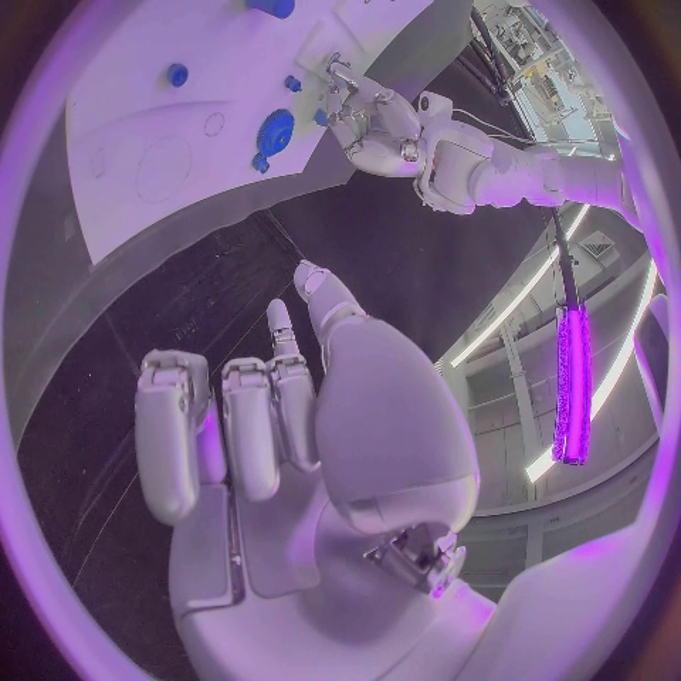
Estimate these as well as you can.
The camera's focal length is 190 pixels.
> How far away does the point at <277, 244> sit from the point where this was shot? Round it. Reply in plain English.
Roughly 90 cm from the viewpoint.
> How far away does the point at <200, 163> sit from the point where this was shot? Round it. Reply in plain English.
Roughly 15 cm from the viewpoint.
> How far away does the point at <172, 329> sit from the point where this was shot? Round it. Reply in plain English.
Roughly 56 cm from the viewpoint.
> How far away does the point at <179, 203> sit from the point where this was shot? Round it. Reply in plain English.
Roughly 17 cm from the viewpoint.
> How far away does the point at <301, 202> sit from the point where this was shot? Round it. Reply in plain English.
Roughly 89 cm from the viewpoint.
